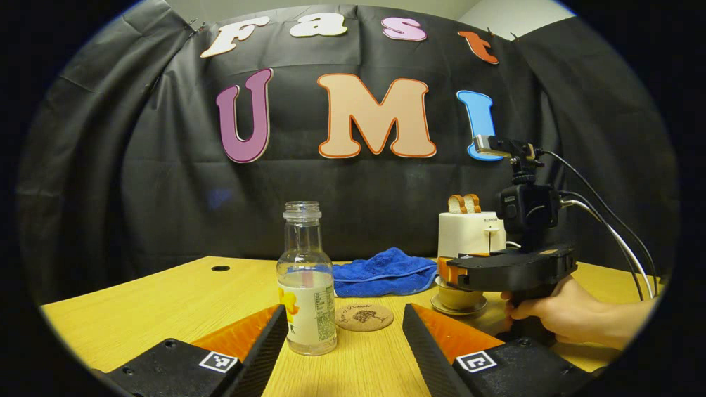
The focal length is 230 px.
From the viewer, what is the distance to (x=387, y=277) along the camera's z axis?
1.407 feet

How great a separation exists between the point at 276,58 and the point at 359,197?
0.66 metres

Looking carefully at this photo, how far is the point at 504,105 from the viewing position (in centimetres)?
67.3

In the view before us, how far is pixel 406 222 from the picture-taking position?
2.182 feet

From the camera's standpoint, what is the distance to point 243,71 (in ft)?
2.10

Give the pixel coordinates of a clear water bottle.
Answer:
(307,291)

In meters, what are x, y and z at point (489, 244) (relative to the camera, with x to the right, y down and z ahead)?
(0.302, 0.109, 0.422)

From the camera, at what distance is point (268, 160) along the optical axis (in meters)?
0.64

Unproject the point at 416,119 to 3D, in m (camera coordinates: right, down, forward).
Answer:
(0.201, -0.283, 0.650)

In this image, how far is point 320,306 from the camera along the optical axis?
0.678 ft

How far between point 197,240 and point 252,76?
2.278 ft

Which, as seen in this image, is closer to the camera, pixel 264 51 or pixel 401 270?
pixel 401 270

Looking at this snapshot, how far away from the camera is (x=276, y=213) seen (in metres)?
0.66

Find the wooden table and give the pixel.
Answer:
[142,305]

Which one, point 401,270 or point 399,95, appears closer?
point 401,270

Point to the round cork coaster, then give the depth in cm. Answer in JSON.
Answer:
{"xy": [365, 317], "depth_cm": 30.2}

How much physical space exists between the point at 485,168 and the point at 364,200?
16.19 inches

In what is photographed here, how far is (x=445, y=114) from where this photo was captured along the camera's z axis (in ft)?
2.19

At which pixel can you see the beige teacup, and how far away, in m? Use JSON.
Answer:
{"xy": [458, 299], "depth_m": 0.274}

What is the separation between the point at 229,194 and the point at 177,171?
264 millimetres

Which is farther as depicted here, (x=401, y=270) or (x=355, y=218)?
(x=355, y=218)
